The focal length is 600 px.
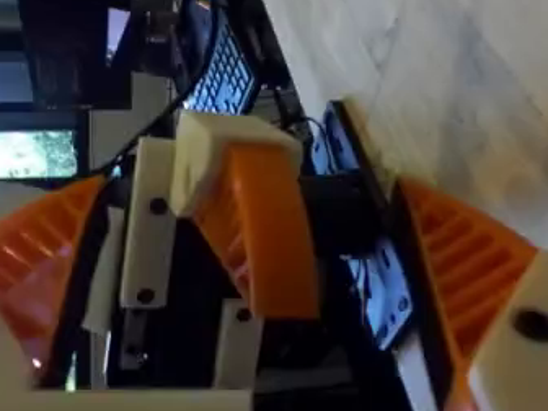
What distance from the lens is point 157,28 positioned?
63.92 inches

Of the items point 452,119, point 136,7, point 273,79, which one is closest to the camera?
point 452,119

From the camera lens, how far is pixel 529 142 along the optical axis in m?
0.294

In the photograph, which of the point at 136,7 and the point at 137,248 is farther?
the point at 136,7

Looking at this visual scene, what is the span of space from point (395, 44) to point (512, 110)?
131mm

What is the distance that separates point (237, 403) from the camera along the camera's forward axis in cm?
11.5

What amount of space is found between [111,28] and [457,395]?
1943 millimetres

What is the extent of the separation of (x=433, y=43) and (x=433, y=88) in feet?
0.092

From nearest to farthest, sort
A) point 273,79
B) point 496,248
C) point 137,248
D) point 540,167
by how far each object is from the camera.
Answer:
point 496,248, point 137,248, point 540,167, point 273,79

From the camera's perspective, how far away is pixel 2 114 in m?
3.029

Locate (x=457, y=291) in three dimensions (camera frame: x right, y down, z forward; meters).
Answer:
(0.050, 0.023, 0.170)

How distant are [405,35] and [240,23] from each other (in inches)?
17.31

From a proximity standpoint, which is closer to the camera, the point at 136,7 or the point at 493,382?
the point at 493,382

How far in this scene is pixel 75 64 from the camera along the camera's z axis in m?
2.003

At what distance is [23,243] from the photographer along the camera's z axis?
0.549ft

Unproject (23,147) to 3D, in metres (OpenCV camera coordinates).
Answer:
(-1.319, -0.304, 3.044)

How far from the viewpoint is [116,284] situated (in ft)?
0.832

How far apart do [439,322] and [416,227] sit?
0.032 meters

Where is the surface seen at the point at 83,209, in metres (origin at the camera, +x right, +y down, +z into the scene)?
(-0.057, 0.001, 0.177)

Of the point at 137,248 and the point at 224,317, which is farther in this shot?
the point at 224,317

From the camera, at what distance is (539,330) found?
152 millimetres

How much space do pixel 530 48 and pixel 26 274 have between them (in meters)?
0.247

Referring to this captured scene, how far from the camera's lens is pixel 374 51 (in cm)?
44.2
